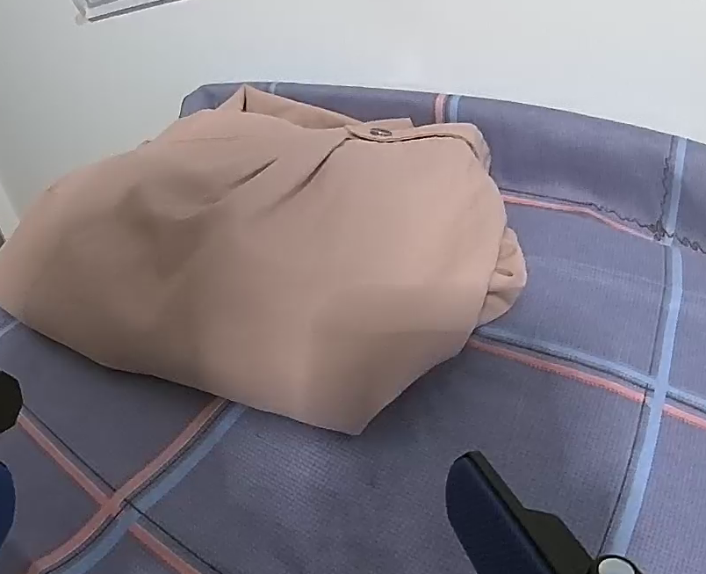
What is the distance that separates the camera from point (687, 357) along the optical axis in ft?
0.68

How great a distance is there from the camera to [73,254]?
0.875ft

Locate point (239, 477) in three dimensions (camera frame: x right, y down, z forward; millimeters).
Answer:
(-40, 71, 191)

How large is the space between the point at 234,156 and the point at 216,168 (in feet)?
0.06

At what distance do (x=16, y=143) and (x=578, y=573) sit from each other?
118.3cm

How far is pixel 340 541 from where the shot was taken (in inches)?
6.56

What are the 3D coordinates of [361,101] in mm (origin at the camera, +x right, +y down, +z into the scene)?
(11, -141, 402)

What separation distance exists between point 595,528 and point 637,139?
231mm

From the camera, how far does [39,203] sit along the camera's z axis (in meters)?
0.35

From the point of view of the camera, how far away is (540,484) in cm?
17.4

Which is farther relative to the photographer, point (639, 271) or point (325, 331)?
point (639, 271)

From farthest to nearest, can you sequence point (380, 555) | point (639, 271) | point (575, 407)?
1. point (639, 271)
2. point (575, 407)
3. point (380, 555)

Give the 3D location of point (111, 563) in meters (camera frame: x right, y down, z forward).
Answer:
(-0.082, 0.099, 0.161)

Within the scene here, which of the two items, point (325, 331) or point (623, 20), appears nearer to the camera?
point (325, 331)

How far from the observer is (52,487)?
0.19 meters

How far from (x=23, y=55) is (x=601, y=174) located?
846mm

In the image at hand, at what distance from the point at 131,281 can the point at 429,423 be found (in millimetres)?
148

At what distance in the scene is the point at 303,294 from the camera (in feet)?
0.69

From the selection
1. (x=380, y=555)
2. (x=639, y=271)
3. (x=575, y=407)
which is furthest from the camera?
(x=639, y=271)

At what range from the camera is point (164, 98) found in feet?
1.87

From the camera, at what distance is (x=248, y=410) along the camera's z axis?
0.22 m

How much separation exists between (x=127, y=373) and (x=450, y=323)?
0.15 metres

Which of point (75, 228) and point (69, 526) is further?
point (75, 228)
